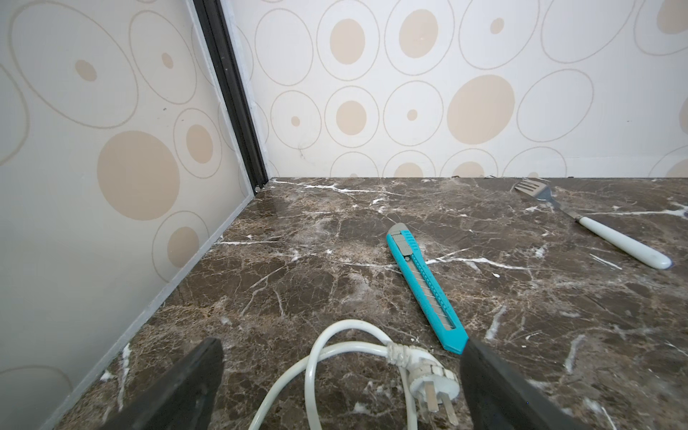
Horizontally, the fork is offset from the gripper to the right.
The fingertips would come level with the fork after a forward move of 263 millimeters.
